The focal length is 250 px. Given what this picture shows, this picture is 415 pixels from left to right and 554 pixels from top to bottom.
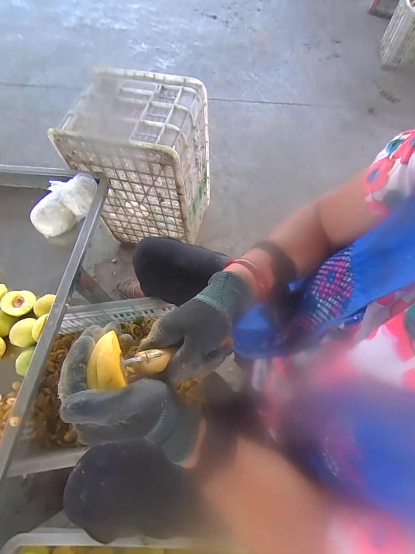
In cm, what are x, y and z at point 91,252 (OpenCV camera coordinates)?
(-49.6, -10.5, 109.2)

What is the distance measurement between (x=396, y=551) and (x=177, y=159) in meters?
0.703

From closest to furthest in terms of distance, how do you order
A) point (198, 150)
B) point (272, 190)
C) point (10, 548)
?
1. point (10, 548)
2. point (198, 150)
3. point (272, 190)

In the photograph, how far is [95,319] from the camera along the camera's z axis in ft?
2.417

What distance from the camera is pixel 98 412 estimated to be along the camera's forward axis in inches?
7.47

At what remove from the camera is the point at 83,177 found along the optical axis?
618mm

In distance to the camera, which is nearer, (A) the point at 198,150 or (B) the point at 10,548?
(B) the point at 10,548

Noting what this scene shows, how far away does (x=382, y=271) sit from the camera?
0.218 meters

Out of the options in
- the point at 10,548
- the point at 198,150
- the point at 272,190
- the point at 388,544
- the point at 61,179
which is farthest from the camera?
the point at 272,190

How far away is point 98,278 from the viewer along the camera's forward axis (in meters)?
1.042

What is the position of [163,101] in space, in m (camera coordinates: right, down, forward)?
(-0.119, -0.474, 0.687)

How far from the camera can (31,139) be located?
5.079 feet

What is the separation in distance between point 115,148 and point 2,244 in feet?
1.191

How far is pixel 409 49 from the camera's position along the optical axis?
1.783 m

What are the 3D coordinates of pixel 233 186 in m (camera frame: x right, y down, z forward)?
(0.142, -0.491, 1.381)

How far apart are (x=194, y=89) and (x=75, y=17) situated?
4.676 feet

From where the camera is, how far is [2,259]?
0.605m

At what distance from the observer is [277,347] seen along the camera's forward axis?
0.360 meters

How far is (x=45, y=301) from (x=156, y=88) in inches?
25.22

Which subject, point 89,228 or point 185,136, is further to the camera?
point 185,136

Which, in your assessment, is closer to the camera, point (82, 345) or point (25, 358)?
point (82, 345)

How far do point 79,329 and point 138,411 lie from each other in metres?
0.690

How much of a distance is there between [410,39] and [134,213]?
2.389 metres
